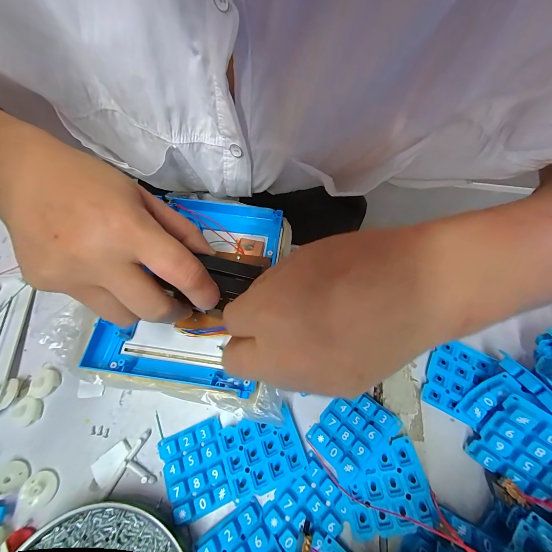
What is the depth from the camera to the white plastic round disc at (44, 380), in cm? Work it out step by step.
Opposite edges: (28, 395), (58, 369)
Actual size across the line of sight ≈ 3.5 cm
Apparent size = √((58 − 28)² + (395 − 369)²) = 40 px
Focal length ≈ 270 px
Distance = focal length × actual size ÷ apparent size = 270 × 3.5 ÷ 40 = 23.6 cm
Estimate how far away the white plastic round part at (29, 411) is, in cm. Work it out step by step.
Opposite edges: (11, 410), (43, 410)
Actual size across the line of sight ≈ 2.7 cm
Apparent size = 43 − 11 = 32 px
Distance = focal length × actual size ÷ apparent size = 270 × 2.7 ÷ 32 = 22.8 cm
